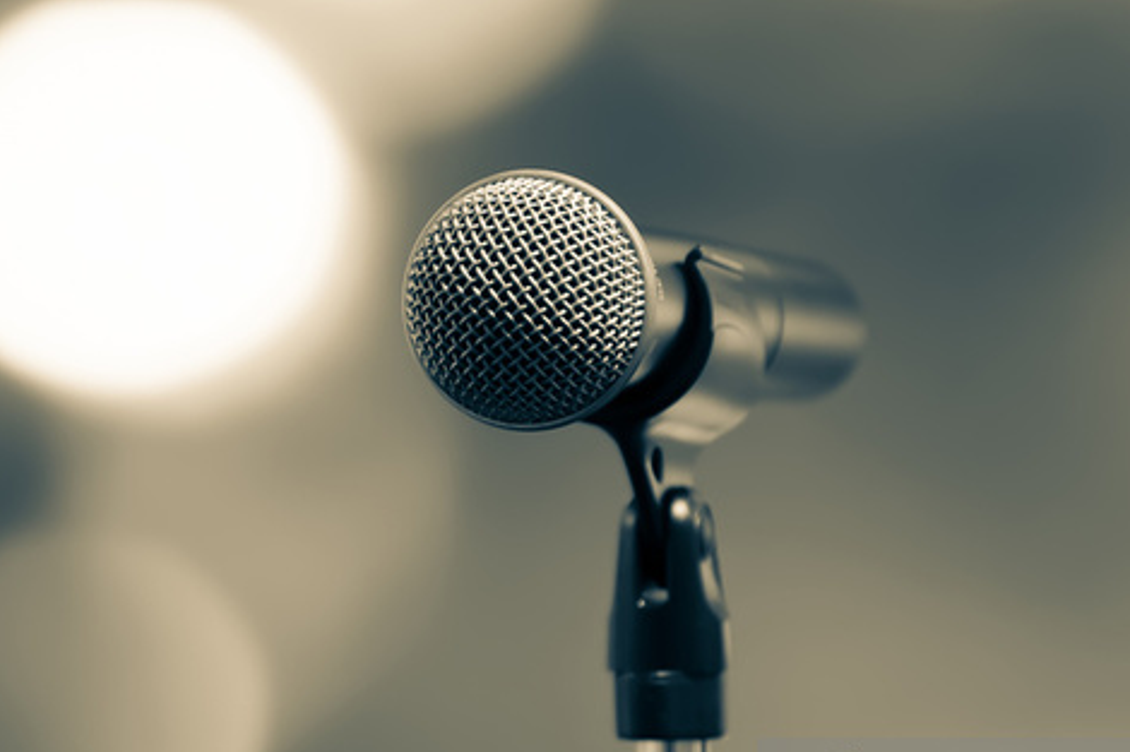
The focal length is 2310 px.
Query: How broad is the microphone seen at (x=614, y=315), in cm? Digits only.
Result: 4.1
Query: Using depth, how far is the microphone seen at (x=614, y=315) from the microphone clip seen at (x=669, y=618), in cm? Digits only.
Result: 6.6
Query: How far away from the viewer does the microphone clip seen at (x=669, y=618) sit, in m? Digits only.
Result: 0.476
